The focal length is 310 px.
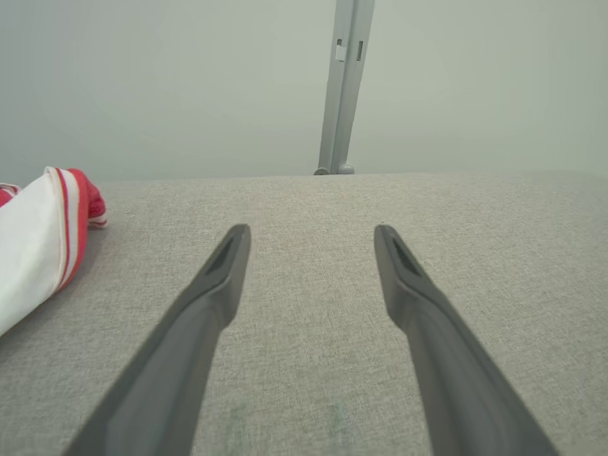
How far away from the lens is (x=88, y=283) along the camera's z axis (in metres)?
0.199

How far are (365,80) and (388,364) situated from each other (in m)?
0.535

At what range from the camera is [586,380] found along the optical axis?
0.611 ft

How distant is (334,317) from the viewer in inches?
7.93

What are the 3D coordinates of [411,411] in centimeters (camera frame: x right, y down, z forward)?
(5.7, 9.7, 16.4)

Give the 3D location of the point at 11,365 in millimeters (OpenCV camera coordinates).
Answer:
(-151, 72, 153)

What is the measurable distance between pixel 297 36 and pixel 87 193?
44.2cm

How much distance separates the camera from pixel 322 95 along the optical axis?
22.20 inches

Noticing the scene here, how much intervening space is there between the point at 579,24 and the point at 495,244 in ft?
2.265

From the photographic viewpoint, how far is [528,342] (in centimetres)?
20.3

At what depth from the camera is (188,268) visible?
218 millimetres

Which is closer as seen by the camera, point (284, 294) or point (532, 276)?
point (284, 294)

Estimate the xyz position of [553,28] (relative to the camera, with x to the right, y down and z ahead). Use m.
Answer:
(0.524, -0.418, 0.607)

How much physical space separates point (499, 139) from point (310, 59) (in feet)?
1.684

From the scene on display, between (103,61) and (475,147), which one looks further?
(475,147)

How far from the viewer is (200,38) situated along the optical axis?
1.513 ft

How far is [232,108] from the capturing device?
53.4cm

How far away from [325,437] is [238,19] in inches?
21.24

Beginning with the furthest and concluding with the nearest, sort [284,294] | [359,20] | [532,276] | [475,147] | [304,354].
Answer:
[475,147] → [359,20] → [532,276] → [284,294] → [304,354]

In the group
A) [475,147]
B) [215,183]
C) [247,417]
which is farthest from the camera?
[475,147]

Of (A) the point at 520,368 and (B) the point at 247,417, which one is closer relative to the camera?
(B) the point at 247,417

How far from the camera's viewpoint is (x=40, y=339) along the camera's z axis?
0.166 meters

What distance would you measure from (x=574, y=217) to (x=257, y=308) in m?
0.383
